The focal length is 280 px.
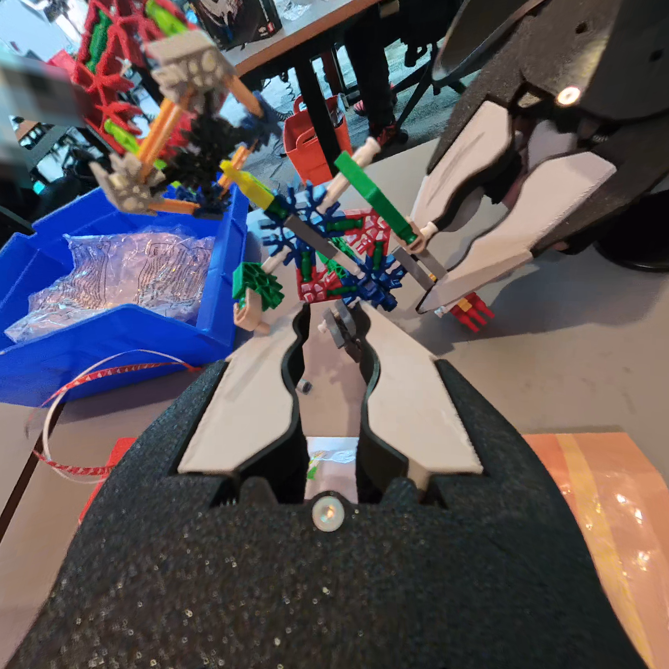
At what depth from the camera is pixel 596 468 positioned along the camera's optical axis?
0.427 feet

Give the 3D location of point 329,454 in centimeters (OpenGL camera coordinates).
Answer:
(-0.3, -7.7, -18.2)

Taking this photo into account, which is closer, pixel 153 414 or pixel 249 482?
pixel 249 482

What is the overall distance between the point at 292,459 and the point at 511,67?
0.638ft

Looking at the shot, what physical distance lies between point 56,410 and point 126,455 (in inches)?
14.63

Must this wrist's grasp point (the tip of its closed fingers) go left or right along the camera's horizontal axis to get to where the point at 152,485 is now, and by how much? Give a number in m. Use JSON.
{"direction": "left", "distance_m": 0.039}

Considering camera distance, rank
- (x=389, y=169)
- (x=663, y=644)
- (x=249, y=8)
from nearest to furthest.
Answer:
(x=663, y=644) < (x=389, y=169) < (x=249, y=8)

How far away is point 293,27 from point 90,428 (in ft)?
4.41

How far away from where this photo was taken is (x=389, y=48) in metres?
2.21

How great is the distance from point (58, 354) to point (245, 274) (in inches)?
8.04

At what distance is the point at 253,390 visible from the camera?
0.08 m

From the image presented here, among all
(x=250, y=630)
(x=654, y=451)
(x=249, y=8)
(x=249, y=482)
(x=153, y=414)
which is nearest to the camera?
(x=250, y=630)

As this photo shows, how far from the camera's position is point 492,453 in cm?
6.6

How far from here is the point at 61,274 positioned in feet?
1.25

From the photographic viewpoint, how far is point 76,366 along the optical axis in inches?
9.21

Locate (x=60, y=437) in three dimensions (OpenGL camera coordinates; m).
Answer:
(-0.286, -0.108, -0.293)

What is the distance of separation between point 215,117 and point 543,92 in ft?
0.47

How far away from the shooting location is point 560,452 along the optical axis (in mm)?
139

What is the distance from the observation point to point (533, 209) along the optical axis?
130mm

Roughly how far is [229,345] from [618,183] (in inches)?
9.63

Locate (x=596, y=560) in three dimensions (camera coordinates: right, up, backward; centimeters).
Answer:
(10.7, -9.2, -11.4)

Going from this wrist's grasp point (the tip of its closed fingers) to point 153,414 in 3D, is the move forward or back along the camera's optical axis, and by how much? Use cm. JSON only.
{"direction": "forward", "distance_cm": 11.1}

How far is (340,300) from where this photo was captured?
14.9cm

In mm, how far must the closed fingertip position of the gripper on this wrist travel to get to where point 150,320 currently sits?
127

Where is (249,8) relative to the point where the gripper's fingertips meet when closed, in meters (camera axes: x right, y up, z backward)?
(-0.299, 1.132, -0.837)

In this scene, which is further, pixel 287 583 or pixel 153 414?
pixel 153 414

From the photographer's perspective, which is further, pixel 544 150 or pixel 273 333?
pixel 544 150
